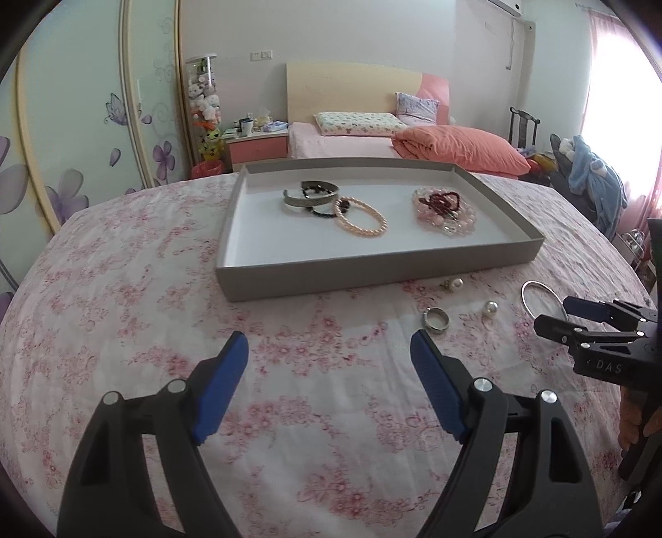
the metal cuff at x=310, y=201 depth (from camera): 10.6 inches.
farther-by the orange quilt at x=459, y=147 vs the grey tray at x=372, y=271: 32.3 inches.
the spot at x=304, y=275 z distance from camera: 6.9 inches.
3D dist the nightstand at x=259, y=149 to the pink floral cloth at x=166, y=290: 70.1 inches.
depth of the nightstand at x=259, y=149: 65.8 inches.
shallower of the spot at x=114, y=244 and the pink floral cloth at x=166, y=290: The pink floral cloth at x=166, y=290.
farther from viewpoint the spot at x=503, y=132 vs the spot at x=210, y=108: The spot at x=503, y=132.
